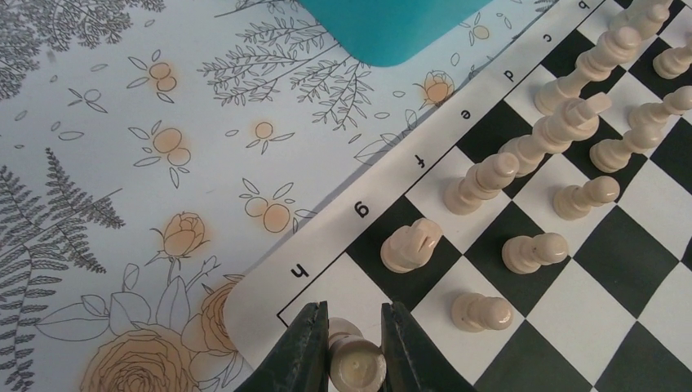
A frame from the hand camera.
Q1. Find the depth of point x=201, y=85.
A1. about 6.6 inches

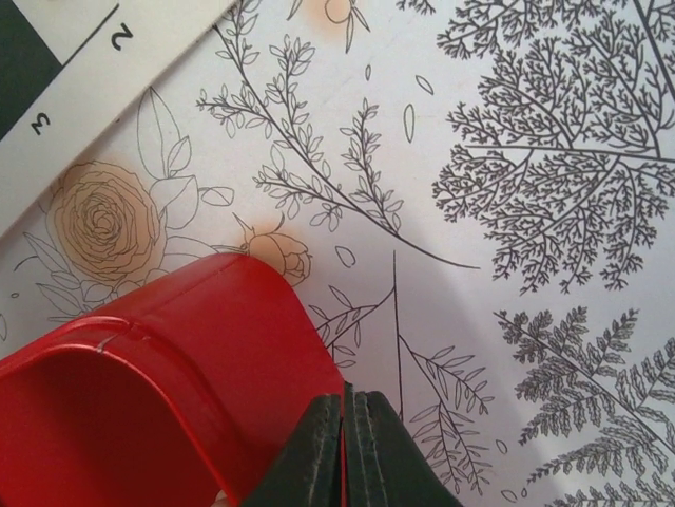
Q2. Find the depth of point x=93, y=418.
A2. about 5.8 inches

